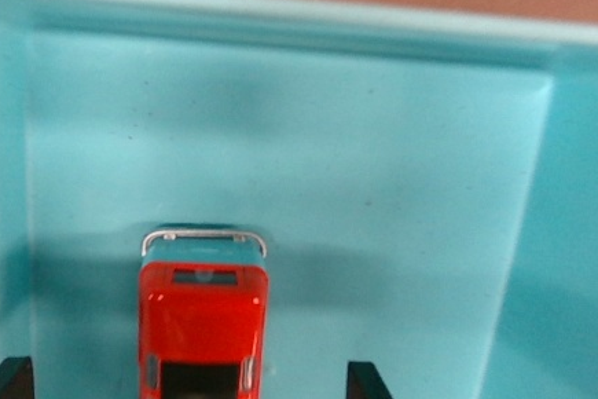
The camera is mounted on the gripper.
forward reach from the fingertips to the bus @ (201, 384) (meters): 0.02
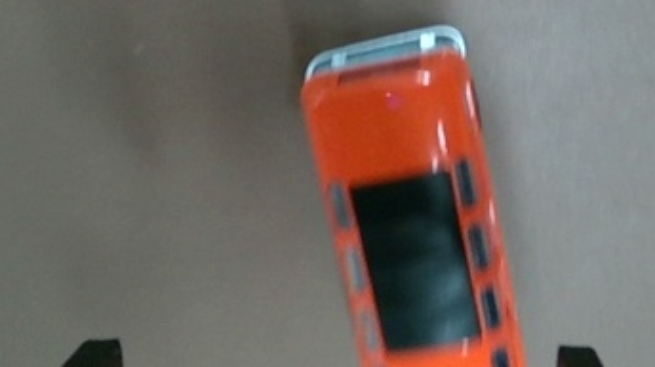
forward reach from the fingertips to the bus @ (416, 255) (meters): 0.03
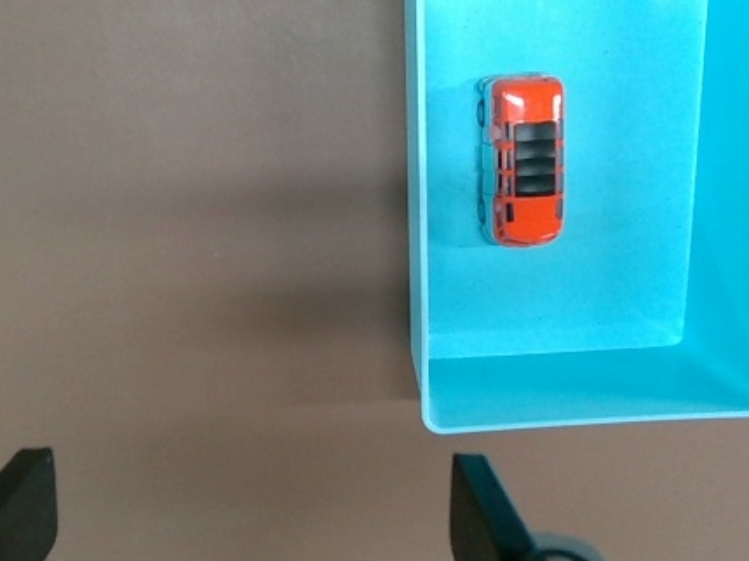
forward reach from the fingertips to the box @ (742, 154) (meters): 0.30
